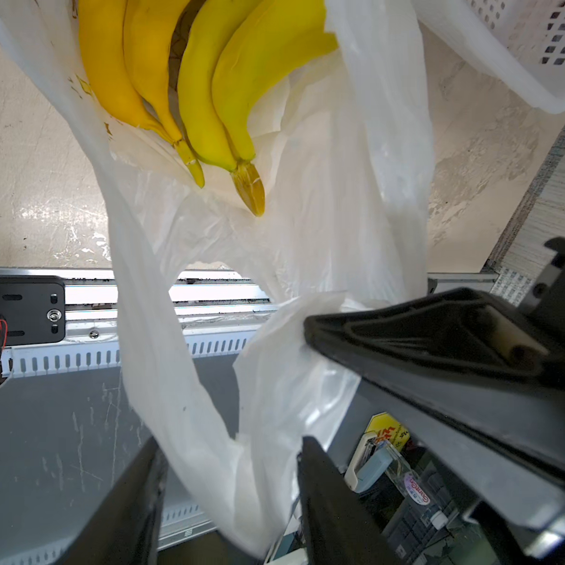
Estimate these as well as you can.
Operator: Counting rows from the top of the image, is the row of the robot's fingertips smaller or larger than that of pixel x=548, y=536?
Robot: smaller
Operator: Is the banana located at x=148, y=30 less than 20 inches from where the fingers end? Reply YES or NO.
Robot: YES
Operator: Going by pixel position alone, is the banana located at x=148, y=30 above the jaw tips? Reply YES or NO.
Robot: YES
